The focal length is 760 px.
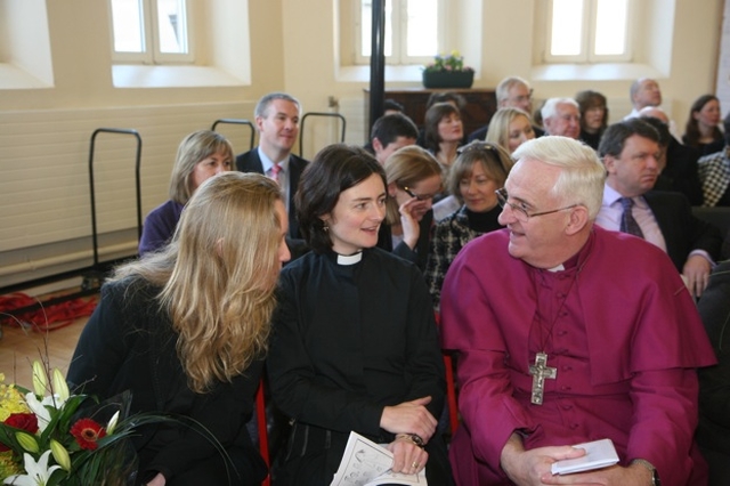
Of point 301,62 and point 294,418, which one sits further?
point 301,62

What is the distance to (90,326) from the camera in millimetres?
2285

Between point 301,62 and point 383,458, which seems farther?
point 301,62

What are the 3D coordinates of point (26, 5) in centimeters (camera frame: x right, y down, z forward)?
(-268, -188, 600)

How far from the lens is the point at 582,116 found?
7.21 metres

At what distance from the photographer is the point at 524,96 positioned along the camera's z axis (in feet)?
23.1

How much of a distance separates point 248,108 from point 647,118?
4315 mm

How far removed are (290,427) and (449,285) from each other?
838 mm

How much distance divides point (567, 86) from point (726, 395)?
7674mm

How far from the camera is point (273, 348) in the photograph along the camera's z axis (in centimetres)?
248

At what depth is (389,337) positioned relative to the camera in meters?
2.55

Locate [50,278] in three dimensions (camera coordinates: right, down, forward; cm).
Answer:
(-254, 29, 611)

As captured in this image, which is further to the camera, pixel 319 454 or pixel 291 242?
pixel 291 242

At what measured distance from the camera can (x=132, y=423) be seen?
5.16 ft

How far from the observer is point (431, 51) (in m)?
9.90

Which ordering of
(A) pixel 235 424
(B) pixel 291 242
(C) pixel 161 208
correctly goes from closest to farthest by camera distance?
1. (A) pixel 235 424
2. (B) pixel 291 242
3. (C) pixel 161 208

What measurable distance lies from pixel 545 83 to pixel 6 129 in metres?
6.48

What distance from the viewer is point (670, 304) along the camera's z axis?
2.44m

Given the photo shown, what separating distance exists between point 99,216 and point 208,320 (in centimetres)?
453

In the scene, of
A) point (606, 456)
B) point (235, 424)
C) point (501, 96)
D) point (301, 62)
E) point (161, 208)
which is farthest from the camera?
point (301, 62)

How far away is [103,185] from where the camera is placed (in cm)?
640

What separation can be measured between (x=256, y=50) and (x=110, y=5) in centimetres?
164

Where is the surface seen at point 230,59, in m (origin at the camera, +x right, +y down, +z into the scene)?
(-1.44, -1.96, 8.12)
